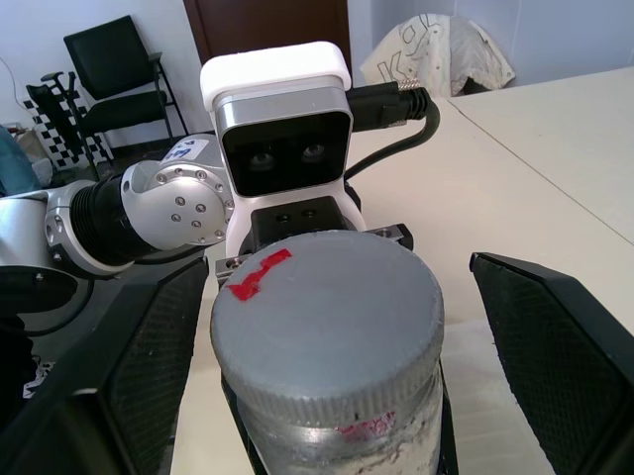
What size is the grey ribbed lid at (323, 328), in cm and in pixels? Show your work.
Physical span ≈ 4.5 cm
Opposite edges: (212, 328), (442, 328)
Span in the image = 442 - 212 = 230 px
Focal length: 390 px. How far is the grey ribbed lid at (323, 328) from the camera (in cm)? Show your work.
Distance = focal length × physical span / span in the image = 390 × 4.5 / 230 = 7.6 cm
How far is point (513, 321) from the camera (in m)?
0.082
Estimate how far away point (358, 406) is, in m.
0.063
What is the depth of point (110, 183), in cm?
24.8
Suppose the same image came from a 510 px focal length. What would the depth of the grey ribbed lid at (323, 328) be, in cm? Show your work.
Distance = focal length × physical span / span in the image = 510 × 4.5 / 230 = 10.0 cm
